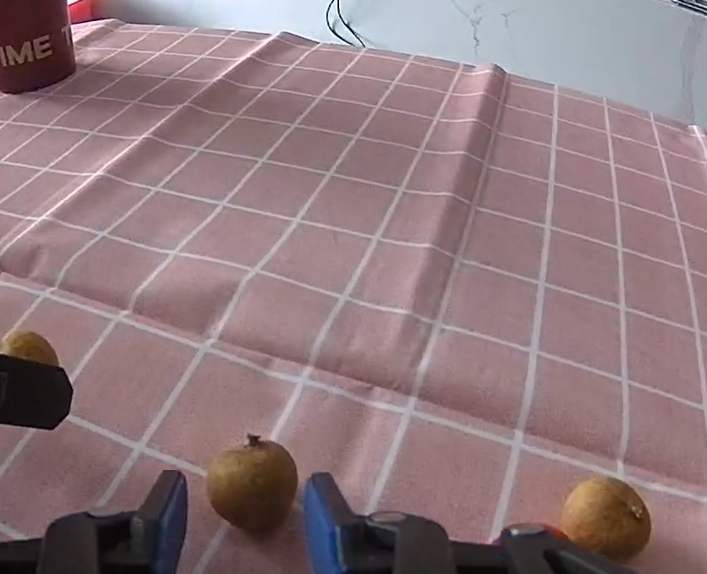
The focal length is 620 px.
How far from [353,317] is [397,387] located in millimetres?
36

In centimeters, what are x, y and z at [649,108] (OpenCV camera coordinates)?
(77.0, -46.0, 145.9)

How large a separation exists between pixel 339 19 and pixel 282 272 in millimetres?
1476

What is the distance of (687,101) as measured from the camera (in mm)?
1413

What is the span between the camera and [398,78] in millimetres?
434

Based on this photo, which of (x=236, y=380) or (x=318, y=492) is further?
(x=236, y=380)

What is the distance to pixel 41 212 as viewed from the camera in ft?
0.933

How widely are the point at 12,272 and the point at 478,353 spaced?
19.8 centimetres

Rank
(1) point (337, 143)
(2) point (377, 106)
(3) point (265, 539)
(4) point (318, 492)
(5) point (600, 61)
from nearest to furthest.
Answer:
(4) point (318, 492) < (3) point (265, 539) < (1) point (337, 143) < (2) point (377, 106) < (5) point (600, 61)

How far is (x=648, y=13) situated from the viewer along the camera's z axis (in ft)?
4.326

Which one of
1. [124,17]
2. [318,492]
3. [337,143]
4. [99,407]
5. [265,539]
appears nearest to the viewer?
[318,492]

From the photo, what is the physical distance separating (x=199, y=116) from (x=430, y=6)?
1294 mm

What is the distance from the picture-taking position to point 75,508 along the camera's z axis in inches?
6.68

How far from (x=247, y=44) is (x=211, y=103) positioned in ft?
0.390

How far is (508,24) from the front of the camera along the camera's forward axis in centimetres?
145.2

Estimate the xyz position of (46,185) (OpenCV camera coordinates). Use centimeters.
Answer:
(-16.0, -5.7, 30.6)

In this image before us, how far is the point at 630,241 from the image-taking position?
0.984ft

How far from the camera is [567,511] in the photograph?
0.555 ft

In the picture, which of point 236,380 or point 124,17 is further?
point 124,17

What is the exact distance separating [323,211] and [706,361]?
0.187 metres

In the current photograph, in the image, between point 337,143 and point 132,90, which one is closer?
point 337,143

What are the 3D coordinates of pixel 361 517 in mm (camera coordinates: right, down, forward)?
(2, 40, 107)

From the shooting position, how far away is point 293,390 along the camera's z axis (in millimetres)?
213
